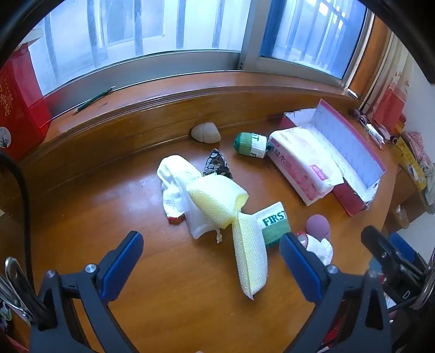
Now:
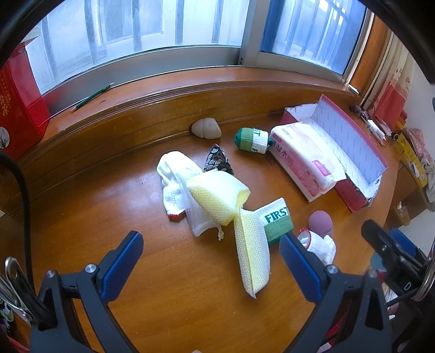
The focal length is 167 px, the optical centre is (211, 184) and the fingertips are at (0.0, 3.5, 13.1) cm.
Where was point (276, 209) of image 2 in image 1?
[273, 213]
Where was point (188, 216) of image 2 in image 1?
[187, 219]
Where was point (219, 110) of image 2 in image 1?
[218, 115]
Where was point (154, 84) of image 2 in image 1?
[155, 88]
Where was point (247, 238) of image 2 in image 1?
[245, 241]
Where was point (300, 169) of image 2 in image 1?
[297, 174]
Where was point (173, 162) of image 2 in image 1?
[173, 166]
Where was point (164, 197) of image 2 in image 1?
[164, 199]
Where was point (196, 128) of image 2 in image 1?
[196, 132]
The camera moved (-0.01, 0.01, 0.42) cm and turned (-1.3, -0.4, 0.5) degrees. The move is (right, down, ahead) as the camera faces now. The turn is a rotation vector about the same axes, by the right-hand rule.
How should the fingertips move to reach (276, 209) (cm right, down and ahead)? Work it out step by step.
In image 1: (273, 213)
Lens distortion: small
With the camera's turn undone = (273, 213) rotated by (1.3, 0.4, -0.5) degrees = (274, 209)
Parallax in x = 274 - 276 = -2 px, too small to triangulate
Depth: about 21.2 cm
Right of the camera: about 8.8 cm
Down from the camera: about 3.4 cm
Offset = (right, down, depth) - fingertips = (8.8, 3.4, 21.2) - (0.0, 3.5, 13.1) = (8.8, -0.1, 8.1) cm
Is that point where the fingertips would close? no
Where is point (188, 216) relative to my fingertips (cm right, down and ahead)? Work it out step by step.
In image 1: (187, 219)
Lens distortion: small
With the camera's turn undone = (187, 219) rotated by (1.3, 0.4, -0.5) degrees = (189, 215)
Parallax in x = 189 - 188 = 1 px, too small to triangulate
Depth: about 21.5 cm
Right of the camera = (x - centre x) * depth / focal length = (188 - 211) * 21.5 / 167 = -3.0 cm
Down from the camera = (y - centre y) * depth / focal length = (216 - 184) * 21.5 / 167 = 4.1 cm
Offset = (right, down, depth) - fingertips = (-3.0, 4.1, 21.5) - (0.0, 3.5, 13.1) = (-3.0, 0.6, 8.4) cm
Is that point where the fingertips would close? no
